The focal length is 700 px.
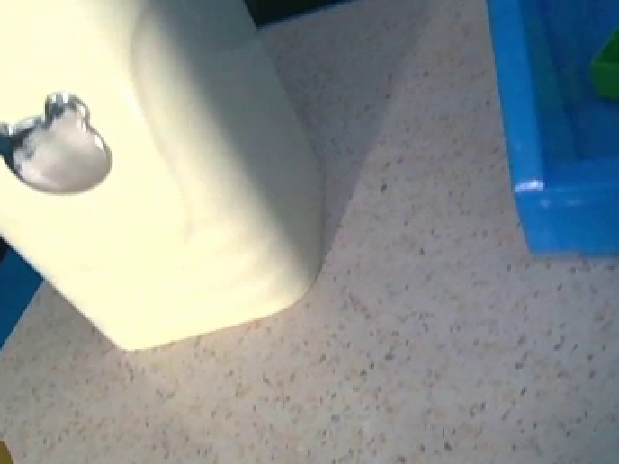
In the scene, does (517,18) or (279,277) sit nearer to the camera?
(517,18)

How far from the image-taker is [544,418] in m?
0.24

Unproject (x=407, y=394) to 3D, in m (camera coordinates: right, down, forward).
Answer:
(0.038, 0.062, 0.268)

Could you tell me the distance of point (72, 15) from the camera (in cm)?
23.3

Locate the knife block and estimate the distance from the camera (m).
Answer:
(83,103), 0.256 m

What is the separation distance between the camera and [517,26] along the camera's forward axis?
0.23 meters

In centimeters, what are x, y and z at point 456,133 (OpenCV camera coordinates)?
(8.0, -5.3, 37.6)

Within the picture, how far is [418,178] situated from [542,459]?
0.558 ft

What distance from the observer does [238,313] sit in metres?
0.33

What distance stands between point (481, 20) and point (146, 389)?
1.014 ft

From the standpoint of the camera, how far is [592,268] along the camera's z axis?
0.27 meters

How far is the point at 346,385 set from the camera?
0.930 ft

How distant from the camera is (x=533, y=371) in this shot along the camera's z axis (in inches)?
9.89

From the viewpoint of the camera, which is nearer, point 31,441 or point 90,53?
point 90,53

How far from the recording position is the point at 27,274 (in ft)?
1.53

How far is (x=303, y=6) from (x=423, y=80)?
0.732ft

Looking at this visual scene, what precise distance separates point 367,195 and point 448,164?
45 millimetres

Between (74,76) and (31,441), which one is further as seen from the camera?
(31,441)
